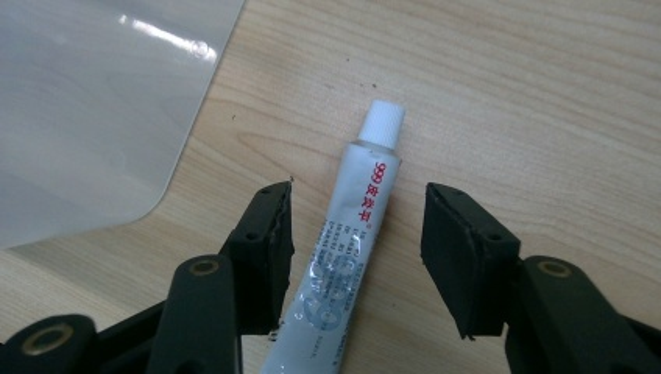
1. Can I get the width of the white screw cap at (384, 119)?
1.3 centimeters.
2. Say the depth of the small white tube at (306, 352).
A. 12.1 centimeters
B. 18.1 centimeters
A.
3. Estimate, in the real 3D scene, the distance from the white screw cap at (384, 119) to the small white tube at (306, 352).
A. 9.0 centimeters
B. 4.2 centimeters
A.
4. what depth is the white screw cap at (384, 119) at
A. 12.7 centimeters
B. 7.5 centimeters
A.
